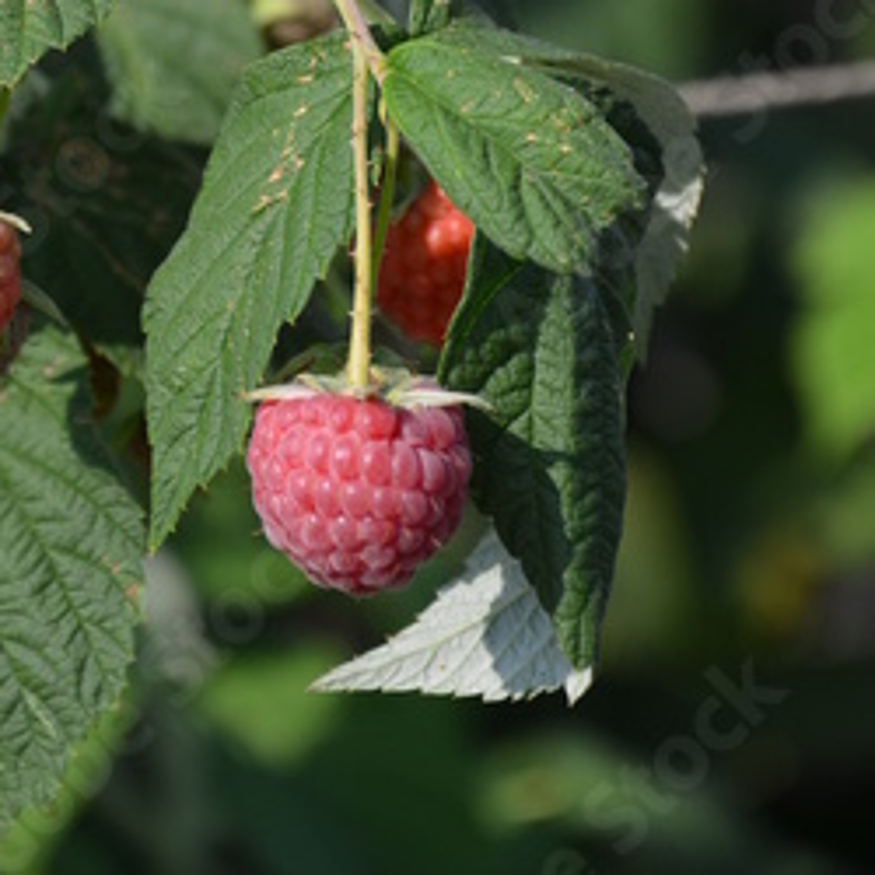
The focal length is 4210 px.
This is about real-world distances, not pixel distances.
est. distance the point at (x=54, y=463) to the point at (x=425, y=397):
5.7 centimetres
the plant stem at pixel (x=362, y=239) depth:
38.1 centimetres
the green leaf at pixel (x=246, y=260) range from camera:
38.4 centimetres
measured depth of the point at (x=586, y=152):
37.6 centimetres
lens-to-point at (x=425, y=397) distance:
38.2 centimetres
